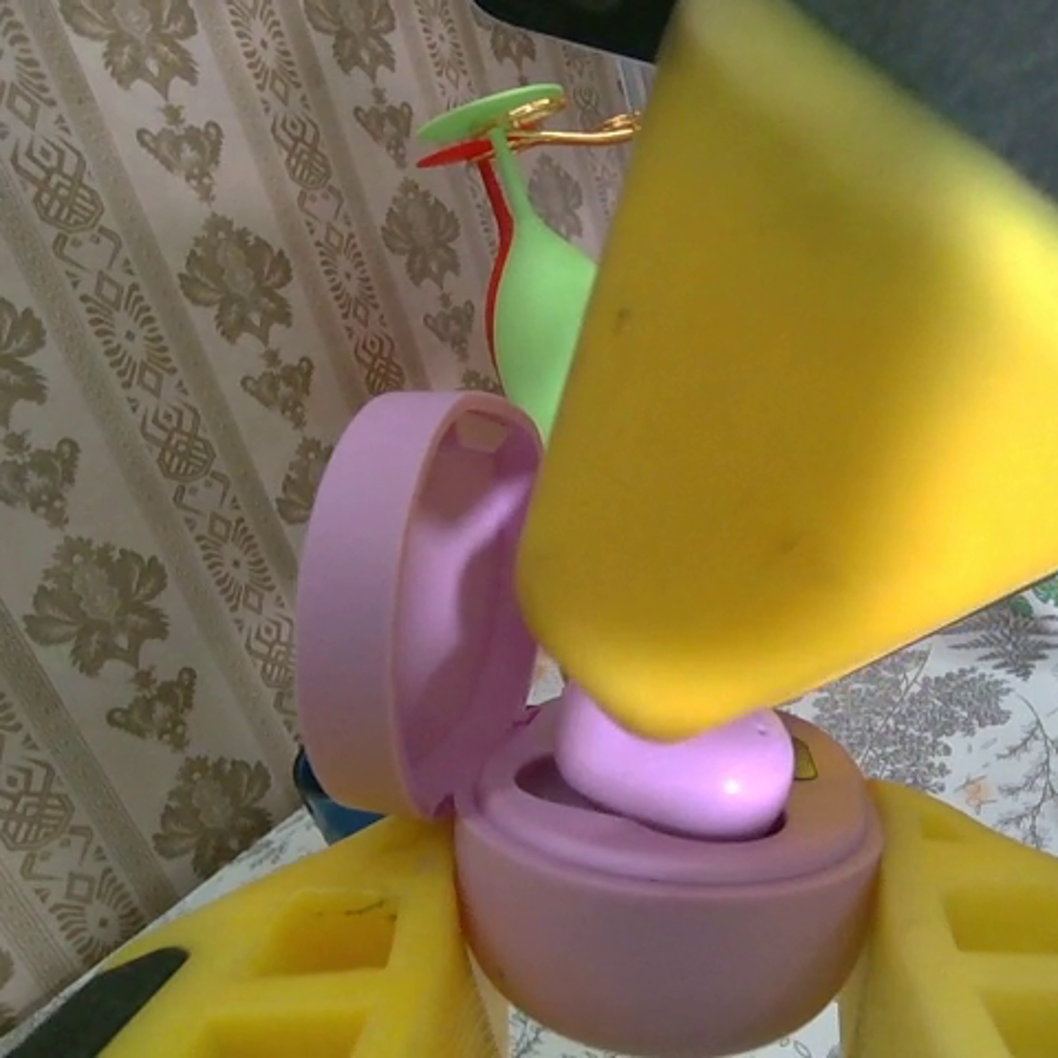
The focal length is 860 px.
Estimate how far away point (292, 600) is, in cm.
52.3
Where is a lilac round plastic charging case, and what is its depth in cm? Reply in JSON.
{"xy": [642, 937], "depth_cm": 6.2}
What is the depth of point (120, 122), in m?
0.443
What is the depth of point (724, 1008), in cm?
6.4
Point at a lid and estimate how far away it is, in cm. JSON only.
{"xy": [417, 651], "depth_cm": 8.2}
